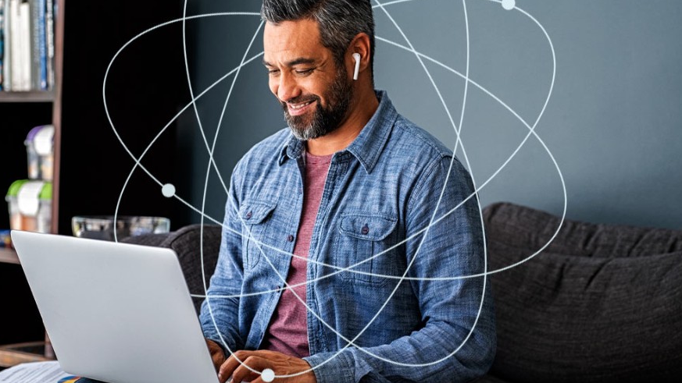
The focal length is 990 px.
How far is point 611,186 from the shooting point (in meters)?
2.80

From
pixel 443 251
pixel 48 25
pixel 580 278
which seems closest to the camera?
pixel 443 251

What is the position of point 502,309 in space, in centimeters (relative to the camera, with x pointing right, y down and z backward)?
(41, 30, -248)

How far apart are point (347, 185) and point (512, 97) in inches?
48.7

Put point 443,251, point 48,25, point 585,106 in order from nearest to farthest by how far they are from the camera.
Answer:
point 443,251 → point 585,106 → point 48,25

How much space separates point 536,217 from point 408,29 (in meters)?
0.84

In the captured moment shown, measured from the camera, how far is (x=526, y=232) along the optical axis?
2.61m

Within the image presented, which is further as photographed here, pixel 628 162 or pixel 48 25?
pixel 48 25

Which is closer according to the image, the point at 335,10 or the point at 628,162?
the point at 335,10

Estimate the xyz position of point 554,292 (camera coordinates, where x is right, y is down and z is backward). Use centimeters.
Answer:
(53, 25, -243)

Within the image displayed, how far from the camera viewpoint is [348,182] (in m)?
1.88

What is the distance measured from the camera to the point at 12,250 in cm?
341

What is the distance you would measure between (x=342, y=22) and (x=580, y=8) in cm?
123

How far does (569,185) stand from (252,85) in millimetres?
1231

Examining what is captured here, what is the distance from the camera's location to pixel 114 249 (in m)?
1.49

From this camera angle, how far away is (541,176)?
9.63 feet

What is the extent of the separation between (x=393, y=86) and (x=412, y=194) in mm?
1486

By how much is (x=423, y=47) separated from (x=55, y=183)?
1.27 m

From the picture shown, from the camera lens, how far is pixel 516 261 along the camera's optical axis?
2523mm

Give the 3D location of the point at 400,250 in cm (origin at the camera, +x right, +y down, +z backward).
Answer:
(11, 11, -179)

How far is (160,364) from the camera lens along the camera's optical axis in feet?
5.08

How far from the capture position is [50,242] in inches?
62.8

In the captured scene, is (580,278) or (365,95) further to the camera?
(580,278)
